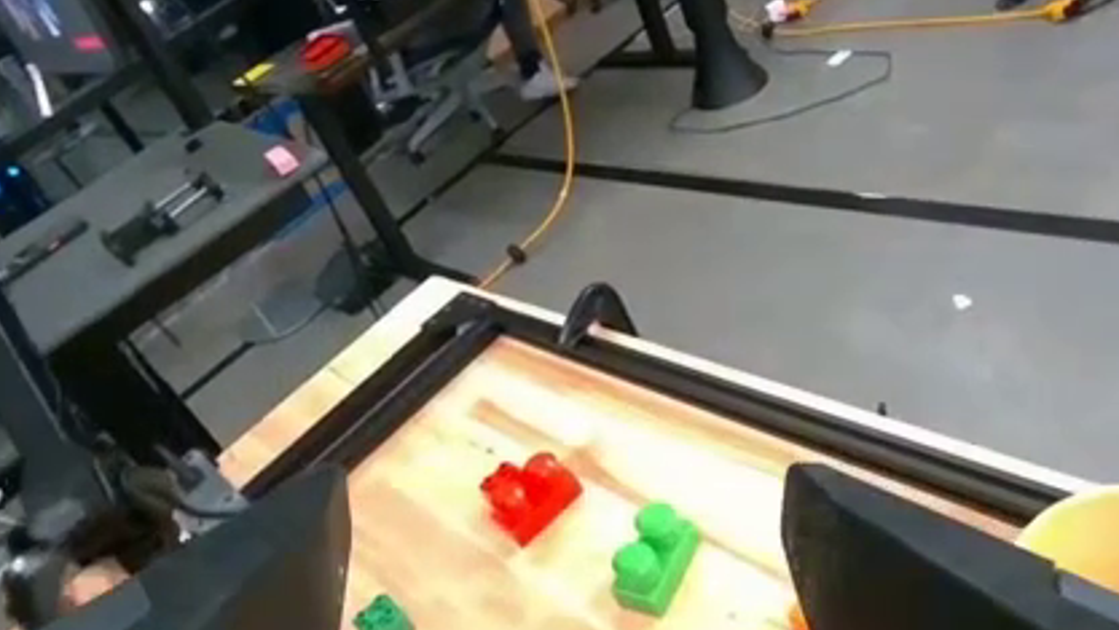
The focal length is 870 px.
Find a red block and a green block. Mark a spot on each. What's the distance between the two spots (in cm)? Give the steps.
Red block: pixel (535, 491), depth ~ 63.3 cm
Green block: pixel (653, 561), depth ~ 53.3 cm
Difference across the image ~ 7.3 cm
Depth difference = 63.3 - 53.3 = 10.0 cm
Straight-line distance = sqrt(difference across the image**2 + depth difference**2) = sqrt(7.3**2 + 10.0**2) = 12.4 cm
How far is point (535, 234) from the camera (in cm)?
299.2
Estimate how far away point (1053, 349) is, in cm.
170.0
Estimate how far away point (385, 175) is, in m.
3.726
